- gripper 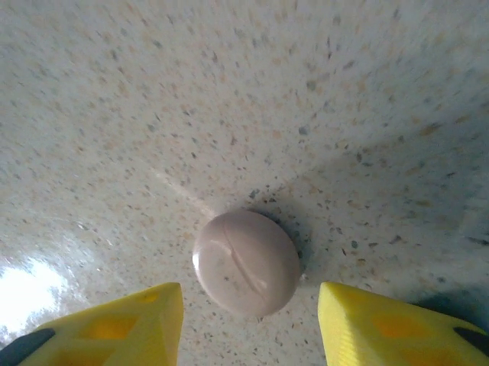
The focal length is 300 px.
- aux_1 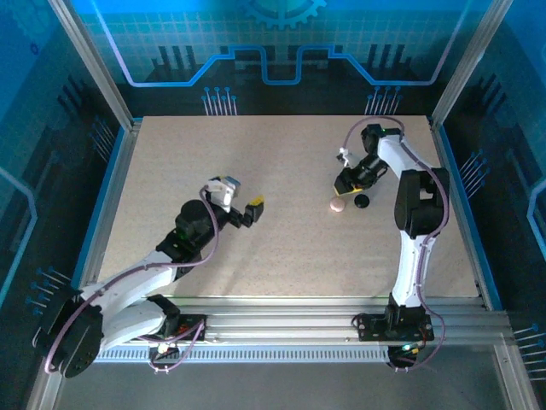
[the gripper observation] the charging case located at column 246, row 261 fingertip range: 3 centimetres
